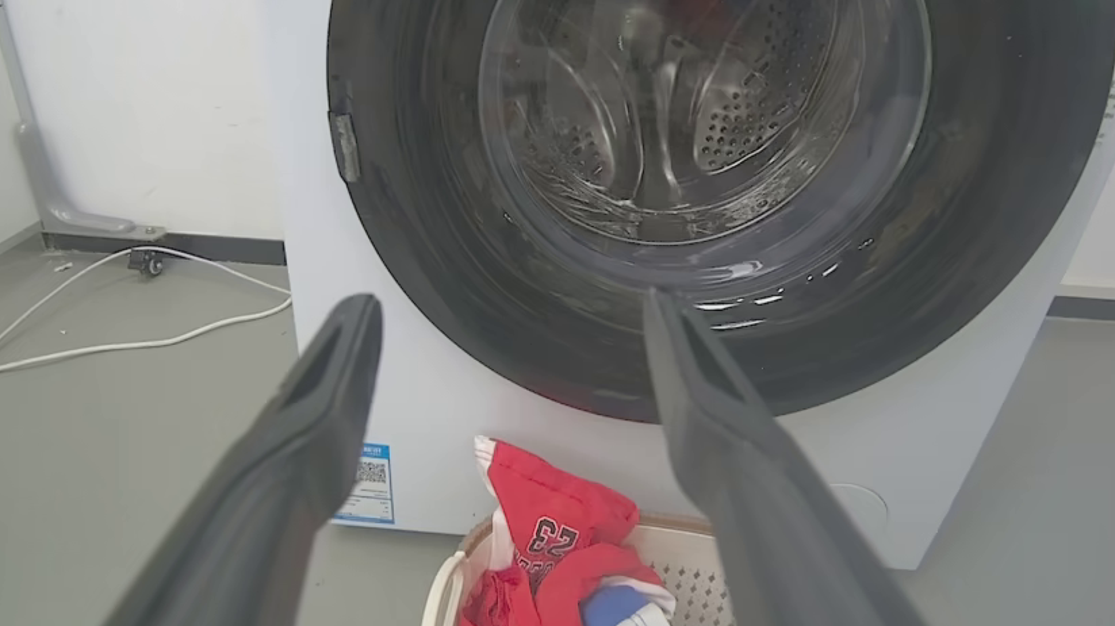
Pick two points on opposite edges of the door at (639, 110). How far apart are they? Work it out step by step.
Physical span: about 48.8 cm
Edges: (329, 110), (1102, 110)
Apparent span = 1102 - 329 = 773 px
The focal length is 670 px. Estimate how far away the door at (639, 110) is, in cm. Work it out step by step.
Distance from the camera = focal length * physical span / apparent span = 670 * 48.8 / 773 = 42.3 cm
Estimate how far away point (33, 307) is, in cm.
107.0
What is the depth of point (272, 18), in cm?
44.4
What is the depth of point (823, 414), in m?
0.574
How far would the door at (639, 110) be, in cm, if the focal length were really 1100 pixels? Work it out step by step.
Distance from the camera = focal length * physical span / apparent span = 1100 * 48.8 / 773 = 69.4 cm
